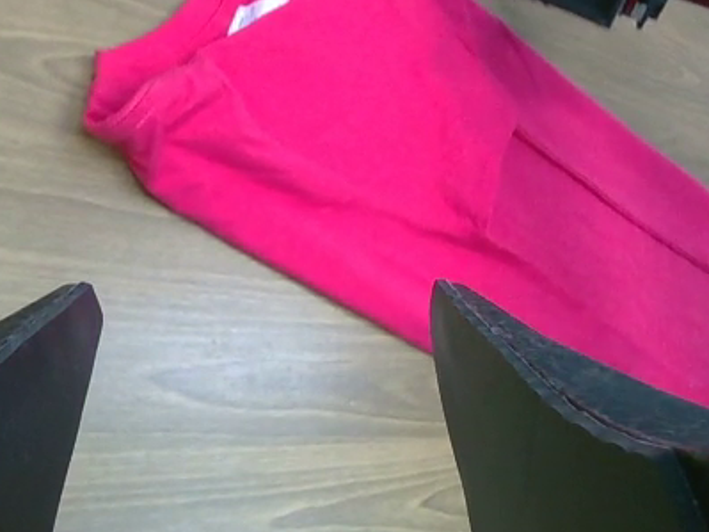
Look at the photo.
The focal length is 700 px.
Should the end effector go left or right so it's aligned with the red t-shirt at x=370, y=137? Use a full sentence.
Relative to my fingers, the red t-shirt at x=370, y=137 is on my right.
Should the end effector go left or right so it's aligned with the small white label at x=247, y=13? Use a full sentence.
Relative to my fingers, the small white label at x=247, y=13 is on my left.
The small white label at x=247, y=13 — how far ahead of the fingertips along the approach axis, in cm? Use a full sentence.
Moving straight along its axis, the tool tip reaches the level of the small white label at x=247, y=13 after 26.2cm.
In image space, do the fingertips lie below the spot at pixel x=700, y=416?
No.
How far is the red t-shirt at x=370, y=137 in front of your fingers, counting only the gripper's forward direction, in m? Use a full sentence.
To be level with the red t-shirt at x=370, y=137, the gripper must still advance 0.227m.
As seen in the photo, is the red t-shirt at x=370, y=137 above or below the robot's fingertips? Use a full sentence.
In the photo, the red t-shirt at x=370, y=137 is above the robot's fingertips.
